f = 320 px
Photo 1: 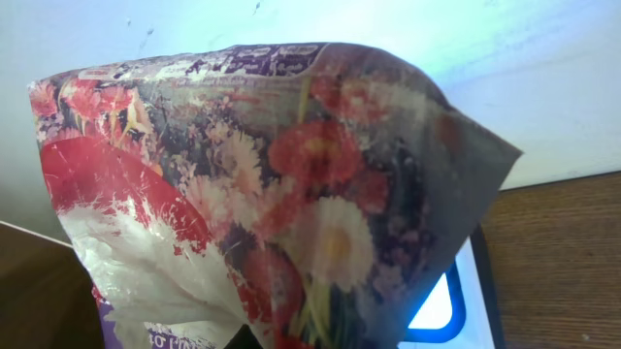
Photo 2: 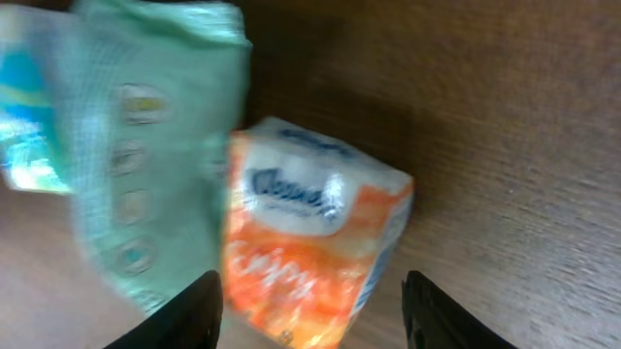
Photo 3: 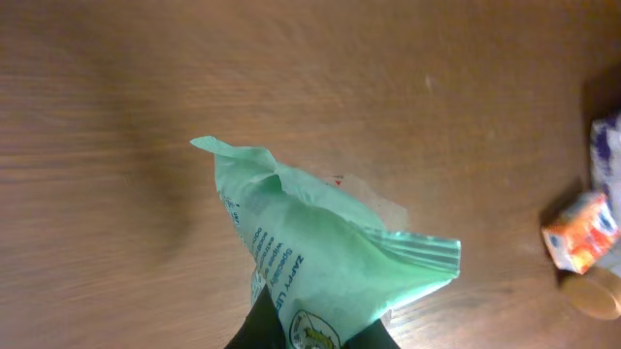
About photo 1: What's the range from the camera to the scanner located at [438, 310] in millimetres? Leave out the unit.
153
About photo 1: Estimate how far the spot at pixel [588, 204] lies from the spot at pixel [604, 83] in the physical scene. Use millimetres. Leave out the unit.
81
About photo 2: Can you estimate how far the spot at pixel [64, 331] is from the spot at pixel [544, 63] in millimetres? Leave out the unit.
358
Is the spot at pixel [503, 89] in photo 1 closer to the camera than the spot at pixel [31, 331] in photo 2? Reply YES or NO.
YES
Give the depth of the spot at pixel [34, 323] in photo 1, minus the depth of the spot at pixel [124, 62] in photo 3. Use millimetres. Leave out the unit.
483
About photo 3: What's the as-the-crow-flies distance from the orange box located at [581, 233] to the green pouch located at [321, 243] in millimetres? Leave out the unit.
358
